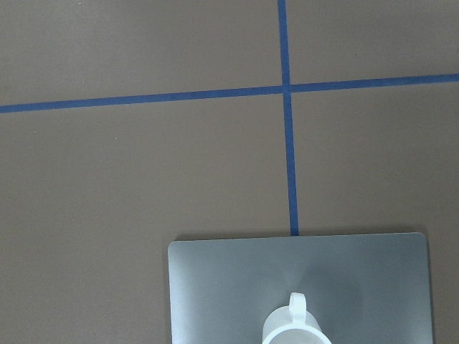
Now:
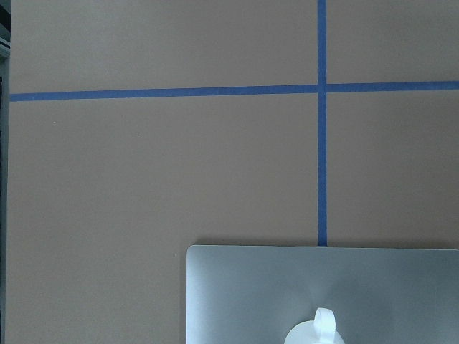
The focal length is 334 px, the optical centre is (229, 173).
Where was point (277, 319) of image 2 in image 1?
[255, 306]
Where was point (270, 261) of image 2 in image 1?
[247, 253]
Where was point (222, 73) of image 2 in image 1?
[193, 78]
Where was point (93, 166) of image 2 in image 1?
[75, 172]
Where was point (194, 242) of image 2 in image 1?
[175, 239]
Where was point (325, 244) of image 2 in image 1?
[297, 233]
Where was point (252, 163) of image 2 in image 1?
[226, 162]
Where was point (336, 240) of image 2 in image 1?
[306, 230]
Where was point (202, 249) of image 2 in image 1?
[182, 245]
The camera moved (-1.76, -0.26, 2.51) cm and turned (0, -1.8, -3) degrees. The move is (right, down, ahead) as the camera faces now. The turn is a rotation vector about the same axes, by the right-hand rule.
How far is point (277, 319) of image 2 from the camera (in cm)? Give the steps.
In image 1: (255, 306)
Lens distortion: small
With the camera's turn undone = (255, 306) rotated by (0, 1.8, 3) degrees = (259, 308)
Parallax in x = 259 − 277 = -18 px
Pixels from centre = 259 − 229 = 30 px
Depth = (focal length × move right − pixels from centre × move ahead) / parallax = (334 × (-1.76) − 30 × 2.51) / (-18) = (-587.84 − 75.3) / (-18) = -663.14 / (-18) = 36.8 cm
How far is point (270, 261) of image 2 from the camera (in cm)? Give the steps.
In image 1: (247, 253)
Lens distortion: small
With the camera's turn undone = (247, 253) rotated by (0, 1.8, 3) degrees = (253, 254)
Parallax in x = 253 − 270 = -17 px
Pixels from centre = 253 − 229 = 24 px
Depth = (focal length × move right − pixels from centre × move ahead) / parallax = (334 × (-1.76) − 24 × 2.51) / (-17) = (-587.84 − 60.24) / (-17) = -648.08 / (-17) = 38.1 cm
